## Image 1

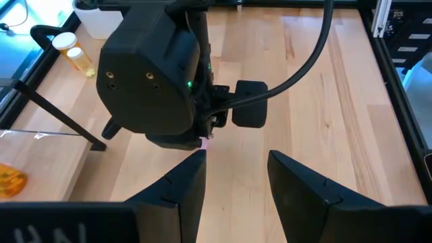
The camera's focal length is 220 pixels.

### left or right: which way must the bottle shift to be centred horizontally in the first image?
Right

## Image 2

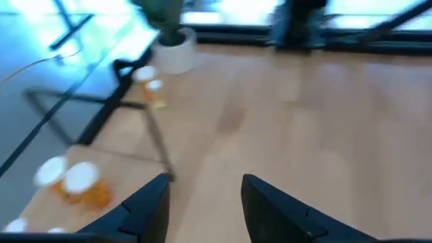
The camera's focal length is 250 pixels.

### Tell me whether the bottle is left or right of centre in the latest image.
Left

